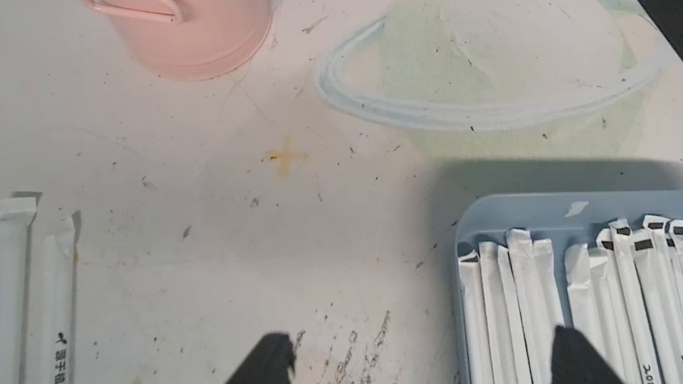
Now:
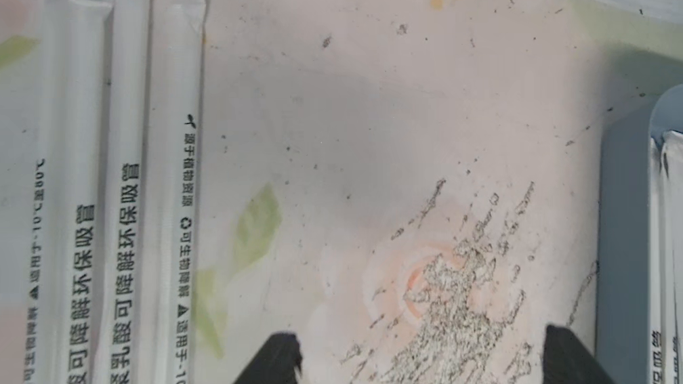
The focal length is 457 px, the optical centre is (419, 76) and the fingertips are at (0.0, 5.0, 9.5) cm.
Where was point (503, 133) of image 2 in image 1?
[356, 272]
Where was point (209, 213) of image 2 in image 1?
out of view
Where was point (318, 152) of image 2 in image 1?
[183, 335]
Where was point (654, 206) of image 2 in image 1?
[471, 312]
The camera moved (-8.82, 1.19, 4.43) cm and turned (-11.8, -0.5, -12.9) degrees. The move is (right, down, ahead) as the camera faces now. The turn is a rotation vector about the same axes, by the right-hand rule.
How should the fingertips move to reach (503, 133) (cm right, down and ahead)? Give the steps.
Same point in image 1: (356, 272)
Lens distortion: small
Corrected for the turn = (356, 272) rotated by (11.8, 0.5, 12.9) degrees = (334, 152)
Parallax in x = 334 - 503 = -169 px
Pixels from centre = 334 - 419 = -85 px
Depth = (focal length × move right - pixels from centre × move ahead) / parallax = (457 × (-8.82) - (-85) × 4.43) / (-169) = (-4030.74 - (-376.55)) / (-169) = -3654.19 / (-169) = 21.6 cm
Right of the camera ≈ 4.0 cm
Down from the camera ≈ 2.5 cm
From the fingertips = (right, down, depth) - fingertips = (4.0, 2.5, 21.6) - (0.0, 5.0, 9.5) = (4.0, -2.5, 12.1) cm
Between the fingers? no
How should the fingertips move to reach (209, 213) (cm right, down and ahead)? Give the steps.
Same point in image 1: out of view, so can't triangulate
Depth by eye ≈ 18.2 cm
Right of the camera ≈ -8.3 cm
Down from the camera ≈ 5.1 cm
From the fingertips = (right, down, depth) - fingertips = (-8.3, 5.1, 18.2) - (0.0, 5.0, 9.5) = (-8.3, 0.1, 8.7) cm
Between the fingers? no
